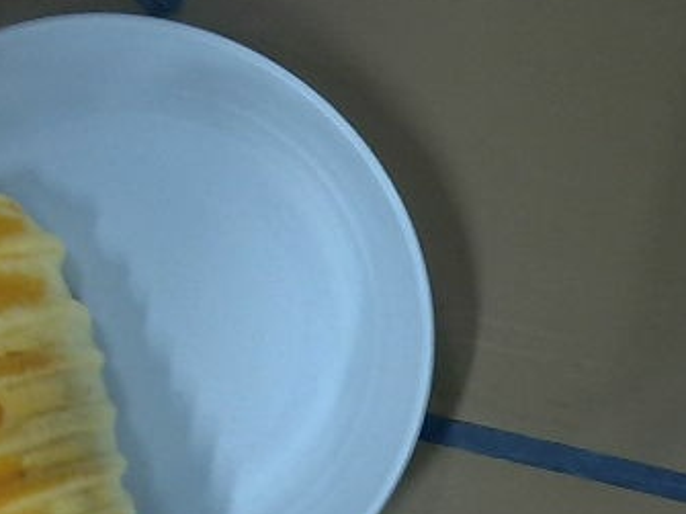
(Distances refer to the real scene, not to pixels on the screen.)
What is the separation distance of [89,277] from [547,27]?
171mm

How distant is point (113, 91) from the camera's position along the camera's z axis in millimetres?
316

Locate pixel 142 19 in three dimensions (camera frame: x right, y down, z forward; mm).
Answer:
(-61, -73, 303)

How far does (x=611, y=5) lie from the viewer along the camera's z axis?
0.986 feet

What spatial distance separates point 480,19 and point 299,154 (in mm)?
73

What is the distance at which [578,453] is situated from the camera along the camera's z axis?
313 mm

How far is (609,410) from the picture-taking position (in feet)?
1.021

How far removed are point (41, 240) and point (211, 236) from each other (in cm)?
5.2

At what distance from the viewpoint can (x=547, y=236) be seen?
0.309 metres

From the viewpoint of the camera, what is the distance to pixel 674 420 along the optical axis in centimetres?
30.9

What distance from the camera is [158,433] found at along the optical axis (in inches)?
12.93

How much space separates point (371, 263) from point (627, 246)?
85mm

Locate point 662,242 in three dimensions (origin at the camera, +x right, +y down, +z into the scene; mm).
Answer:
(105, -5, 305)

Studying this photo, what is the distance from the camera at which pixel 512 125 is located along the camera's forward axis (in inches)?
12.10

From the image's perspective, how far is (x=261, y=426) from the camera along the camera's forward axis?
32.4 centimetres

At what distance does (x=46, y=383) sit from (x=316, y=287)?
0.286ft

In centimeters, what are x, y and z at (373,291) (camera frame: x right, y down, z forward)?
(1.0, 1.1, 31.0)

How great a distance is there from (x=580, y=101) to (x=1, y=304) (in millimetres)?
189
